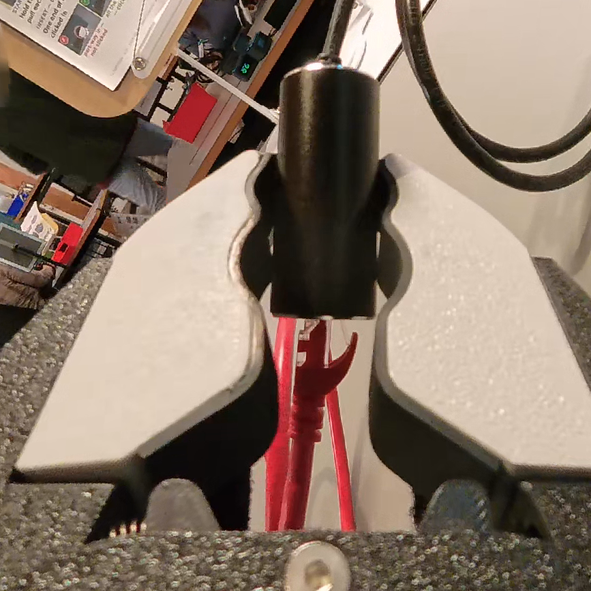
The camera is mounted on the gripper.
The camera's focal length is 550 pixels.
Operator: Where along the depth axis is the small black switch @ column 323, row 202, counting from the camera?
Robot: about 10.7cm
Operator: Give the 3D distance separating the small black switch @ column 323, row 202 and pixel column 75, row 296.
Robot: about 4.8cm
Operator: Between pixel column 326, row 251 and pixel column 367, row 37, how far is it?
Robot: about 43.1cm
